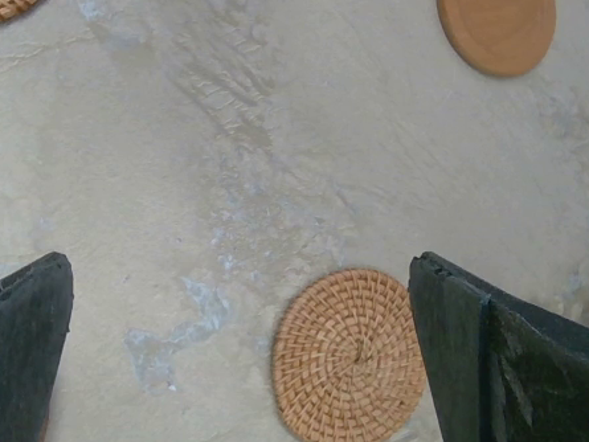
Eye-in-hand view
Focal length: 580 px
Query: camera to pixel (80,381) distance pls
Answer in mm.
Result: I'd say 261 millimeters.
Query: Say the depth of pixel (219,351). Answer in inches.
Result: The camera is 11.4 inches from pixel (219,351).
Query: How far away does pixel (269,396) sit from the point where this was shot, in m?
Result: 0.302 meters or so.
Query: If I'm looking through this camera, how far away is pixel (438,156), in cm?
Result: Estimated at 34.9 centimeters.
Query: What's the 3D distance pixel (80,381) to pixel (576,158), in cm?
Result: Somewhere around 33.8 centimeters.
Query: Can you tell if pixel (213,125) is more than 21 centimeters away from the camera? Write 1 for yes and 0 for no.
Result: 1
